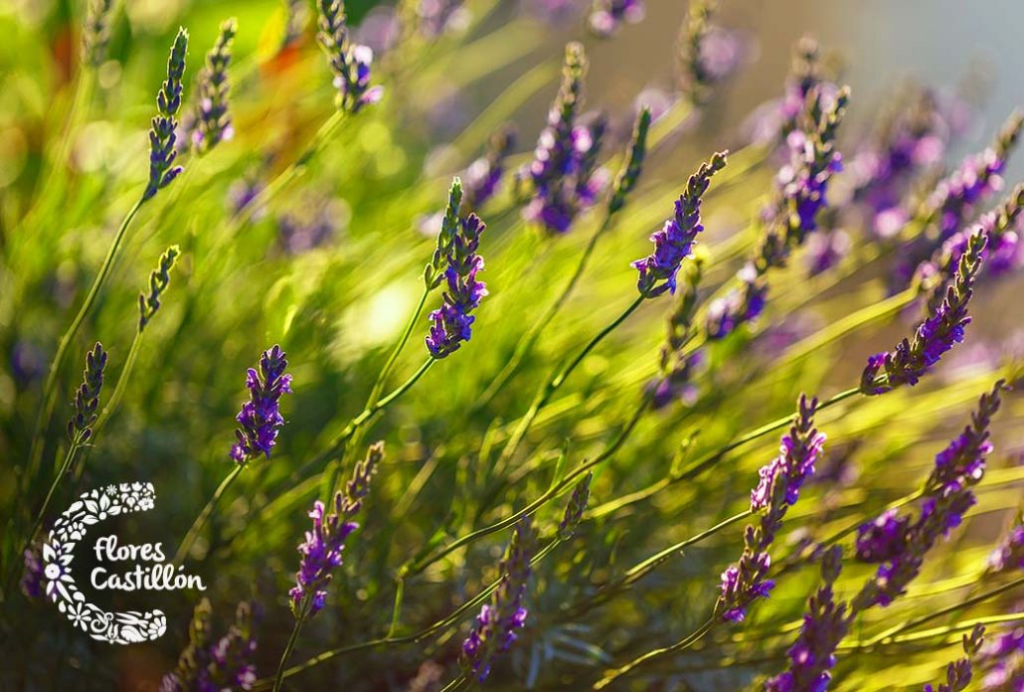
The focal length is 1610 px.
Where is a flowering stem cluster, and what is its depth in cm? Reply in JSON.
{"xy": [930, 331], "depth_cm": 44.5}
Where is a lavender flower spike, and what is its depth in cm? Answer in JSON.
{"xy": [770, 514], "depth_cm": 43.6}
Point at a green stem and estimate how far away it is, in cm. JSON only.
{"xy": [68, 341], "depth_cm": 46.5}
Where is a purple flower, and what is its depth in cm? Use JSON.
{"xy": [786, 208], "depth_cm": 52.1}
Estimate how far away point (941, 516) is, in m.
0.473
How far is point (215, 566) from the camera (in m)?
0.537
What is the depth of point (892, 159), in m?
0.673
